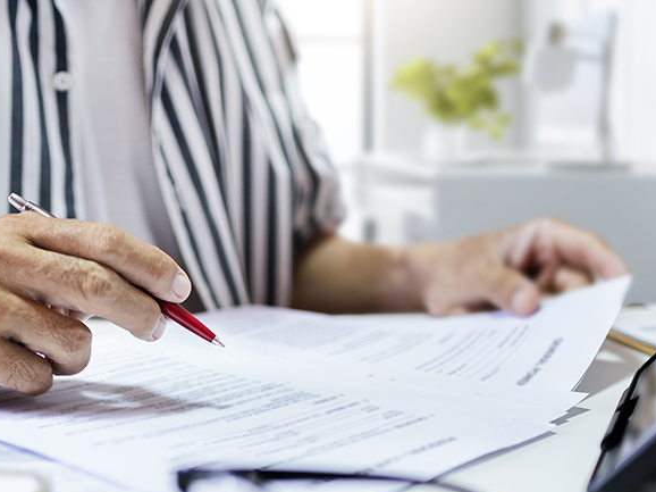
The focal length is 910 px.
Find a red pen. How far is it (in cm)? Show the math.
Pixel: (165, 305)
Opposite edges: (13, 193), (225, 347)
Apparent size = √((225 − 13)² + (347 − 193)²) = 262 px
True size ≈ 12.0 cm
Depth = focal length × true size ÷ apparent size = 910 × 12.0 ÷ 262 = 41.7 cm
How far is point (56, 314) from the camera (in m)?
0.402
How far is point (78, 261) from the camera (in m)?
0.396
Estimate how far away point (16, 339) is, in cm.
39.9
